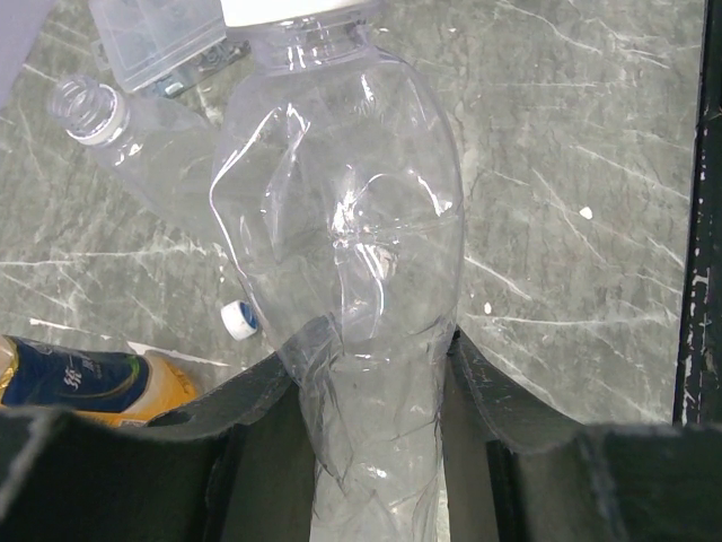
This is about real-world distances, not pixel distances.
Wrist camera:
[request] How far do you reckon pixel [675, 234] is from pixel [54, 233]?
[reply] 55.6 cm or so.
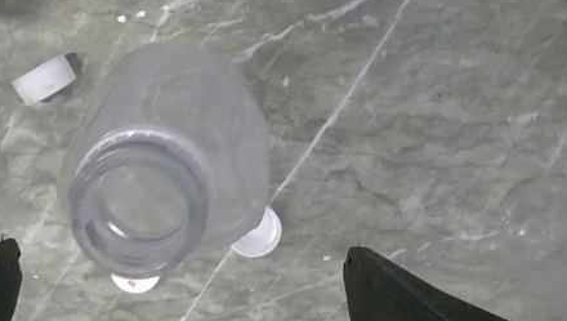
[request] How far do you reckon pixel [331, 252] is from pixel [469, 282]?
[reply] 8.8 cm or so.
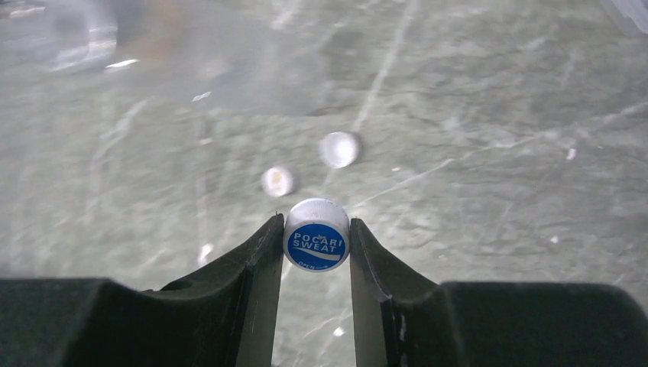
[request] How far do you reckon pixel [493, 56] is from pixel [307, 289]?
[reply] 27.1 cm or so.
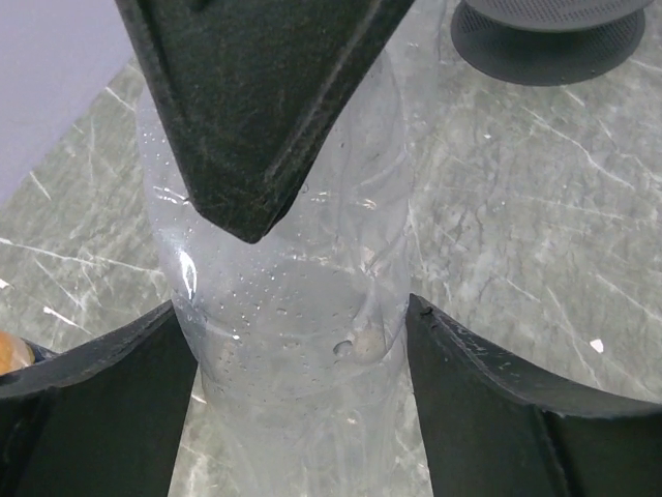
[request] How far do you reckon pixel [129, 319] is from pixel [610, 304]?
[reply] 41.4 cm or so.
